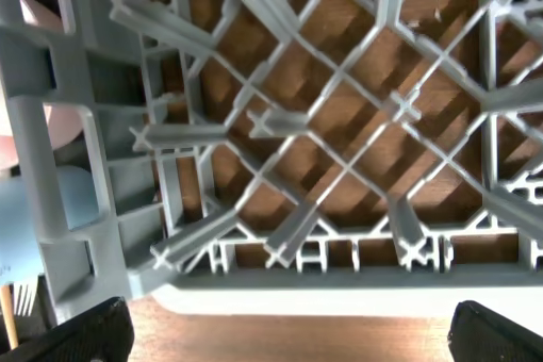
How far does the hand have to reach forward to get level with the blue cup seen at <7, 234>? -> 3.6 inches along the approach axis.
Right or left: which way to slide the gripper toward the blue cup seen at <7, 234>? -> Left, that's it.
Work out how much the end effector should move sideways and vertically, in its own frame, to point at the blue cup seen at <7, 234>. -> The gripper should go 6.3 inches left and 1.2 inches down.
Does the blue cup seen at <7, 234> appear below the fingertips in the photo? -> No.
